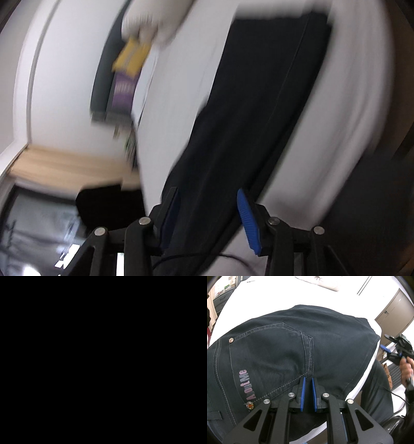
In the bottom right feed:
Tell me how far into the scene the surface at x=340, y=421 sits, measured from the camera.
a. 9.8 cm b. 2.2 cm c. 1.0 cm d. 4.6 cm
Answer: d
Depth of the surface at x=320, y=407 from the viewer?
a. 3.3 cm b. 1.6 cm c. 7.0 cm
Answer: c
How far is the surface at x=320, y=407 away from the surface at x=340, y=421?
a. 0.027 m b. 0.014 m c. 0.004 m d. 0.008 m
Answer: a
